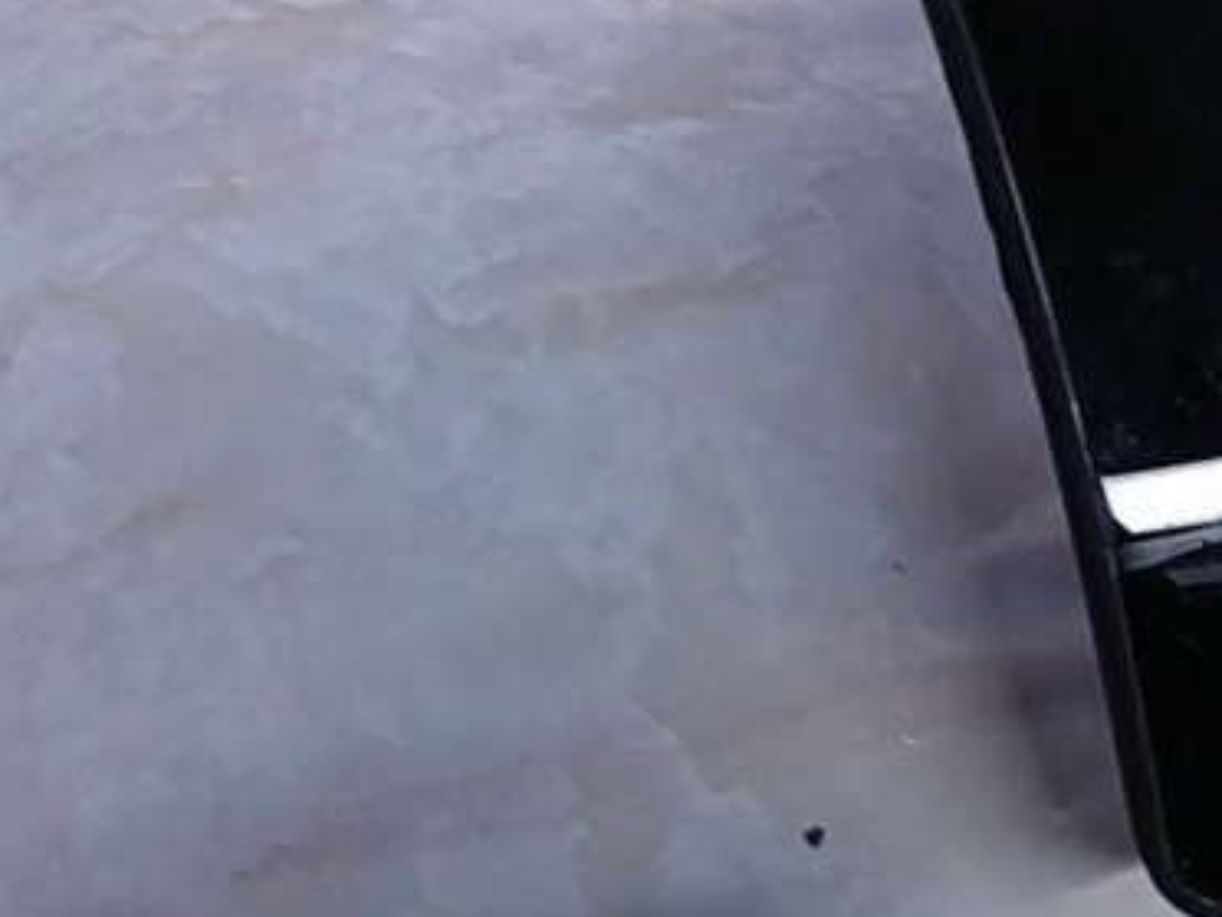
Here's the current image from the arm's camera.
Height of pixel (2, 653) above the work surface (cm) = 0.0
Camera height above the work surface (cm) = 16.4
